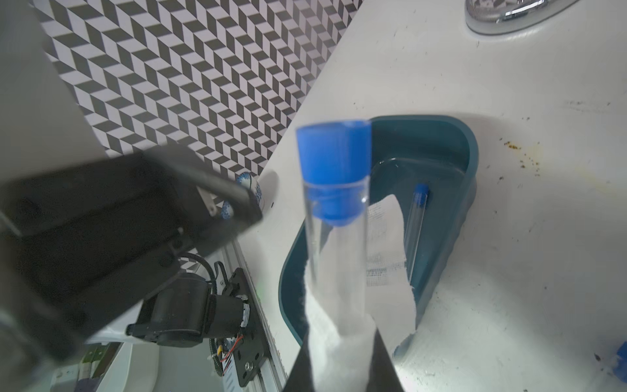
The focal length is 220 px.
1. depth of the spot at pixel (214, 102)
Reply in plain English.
Its depth is about 0.495 metres.
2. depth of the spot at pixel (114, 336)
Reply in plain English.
Its depth is about 0.273 metres.
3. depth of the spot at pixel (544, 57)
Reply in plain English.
Its depth is about 0.229 metres.
